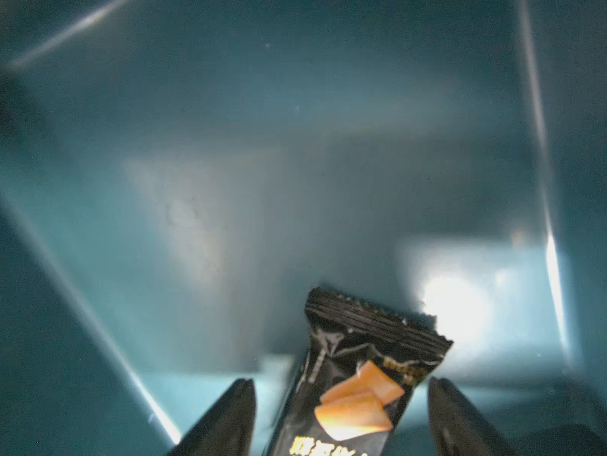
- What is the Euclidean distance from the gripper fingertips to the black cookie packet?
- approx 0.019 metres
